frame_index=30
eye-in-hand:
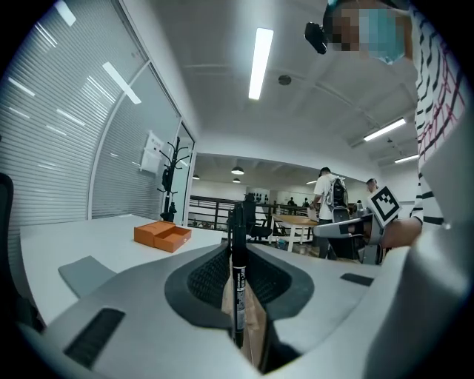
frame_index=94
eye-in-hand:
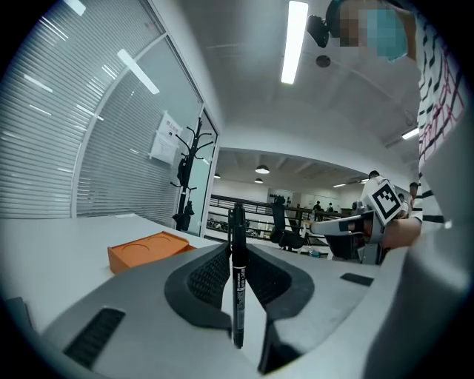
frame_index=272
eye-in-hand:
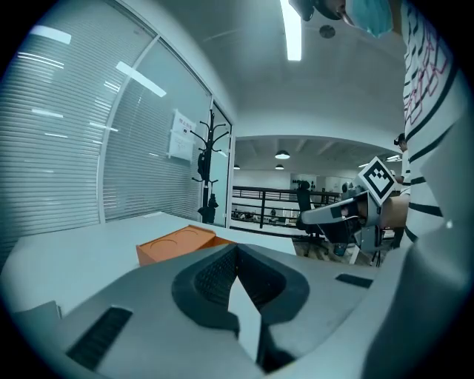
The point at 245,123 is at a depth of 2.34 m.
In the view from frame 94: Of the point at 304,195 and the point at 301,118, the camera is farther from the point at 304,195.
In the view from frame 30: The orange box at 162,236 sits 0.56 m from the camera.
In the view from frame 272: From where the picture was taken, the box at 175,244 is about 0.32 m away.
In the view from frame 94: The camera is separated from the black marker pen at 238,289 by 0.09 m.
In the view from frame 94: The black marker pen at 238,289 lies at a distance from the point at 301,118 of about 3.35 m.
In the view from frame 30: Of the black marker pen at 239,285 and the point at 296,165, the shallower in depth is the black marker pen at 239,285.
